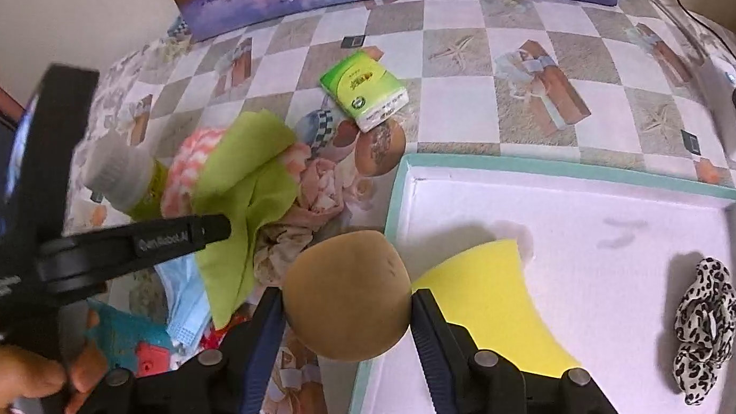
Operator: If every pixel's x is replaced by the image width minus x, which side of the yellow sponge does the tan plush ball land on, right or left?
Robot: Right.
Operator: Slicing the image top to bottom at a point between the tan plush ball and the yellow sponge, would the tan plush ball be in the right or left half?
Robot: Left.
